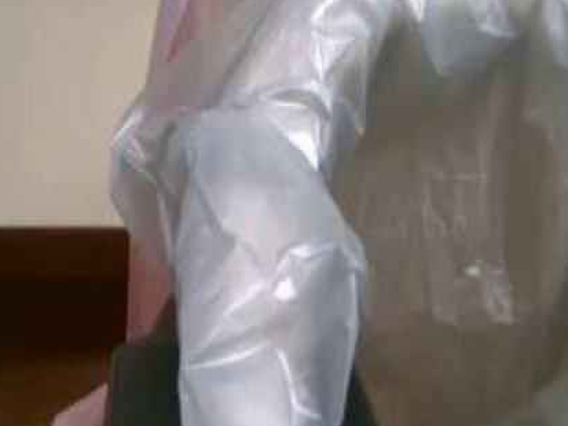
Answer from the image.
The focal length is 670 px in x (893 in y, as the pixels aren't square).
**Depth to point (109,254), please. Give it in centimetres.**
66.8 cm

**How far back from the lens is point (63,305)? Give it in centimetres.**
62.4 cm

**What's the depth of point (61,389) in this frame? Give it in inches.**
21.4 in

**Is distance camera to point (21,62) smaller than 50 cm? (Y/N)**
Y

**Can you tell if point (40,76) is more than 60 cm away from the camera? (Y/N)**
N

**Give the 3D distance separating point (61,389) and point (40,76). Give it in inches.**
12.0 in

